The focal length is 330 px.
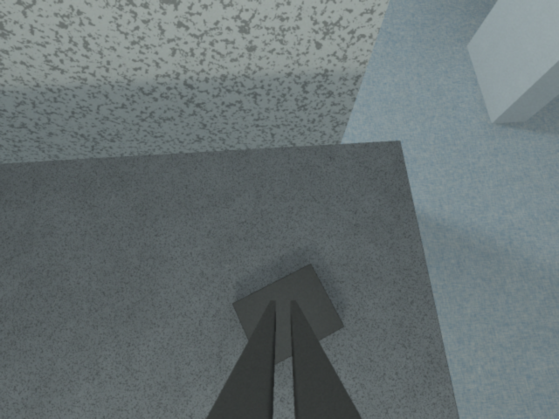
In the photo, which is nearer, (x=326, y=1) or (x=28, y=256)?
(x=28, y=256)

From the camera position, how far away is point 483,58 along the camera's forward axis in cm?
139.7

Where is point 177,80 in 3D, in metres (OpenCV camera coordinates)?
(-0.224, -0.284, 0.726)

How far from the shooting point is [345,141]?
1348mm

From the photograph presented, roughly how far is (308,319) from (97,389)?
284 millimetres

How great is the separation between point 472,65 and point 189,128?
1316 mm

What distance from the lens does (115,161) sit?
527 mm

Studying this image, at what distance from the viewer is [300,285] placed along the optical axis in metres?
0.44

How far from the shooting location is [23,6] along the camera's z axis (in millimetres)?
542

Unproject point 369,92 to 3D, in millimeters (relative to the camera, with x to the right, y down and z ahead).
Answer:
(392, -505, 1427)

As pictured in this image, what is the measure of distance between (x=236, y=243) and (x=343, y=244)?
15.8cm

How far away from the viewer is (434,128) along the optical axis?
4.489 ft

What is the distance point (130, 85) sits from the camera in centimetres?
73.2

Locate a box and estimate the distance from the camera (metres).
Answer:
(284, 291), 0.440 metres

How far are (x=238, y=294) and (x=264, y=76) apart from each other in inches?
19.54

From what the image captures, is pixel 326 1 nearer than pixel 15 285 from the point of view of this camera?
No

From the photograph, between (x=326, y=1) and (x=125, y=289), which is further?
(x=326, y=1)

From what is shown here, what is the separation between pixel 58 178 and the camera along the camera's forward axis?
51.7 cm
